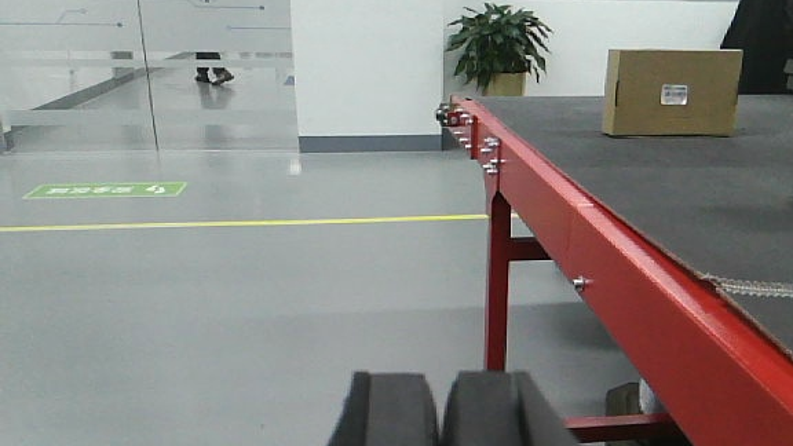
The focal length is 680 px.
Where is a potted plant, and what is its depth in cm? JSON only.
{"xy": [500, 39], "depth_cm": 396.3}
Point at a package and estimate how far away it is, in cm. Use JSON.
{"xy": [662, 92], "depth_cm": 122.6}
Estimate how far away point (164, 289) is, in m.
2.322
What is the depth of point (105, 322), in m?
2.093
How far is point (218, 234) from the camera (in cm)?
284.1
